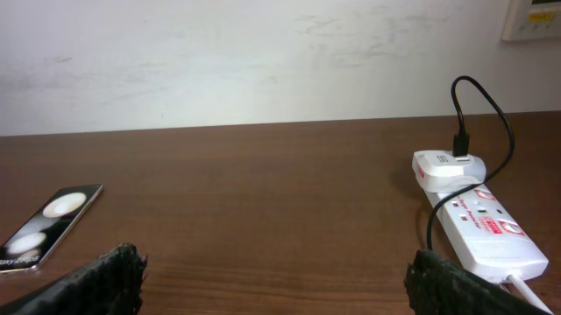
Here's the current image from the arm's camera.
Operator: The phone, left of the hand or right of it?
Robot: left
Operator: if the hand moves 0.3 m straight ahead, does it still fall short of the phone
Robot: No.
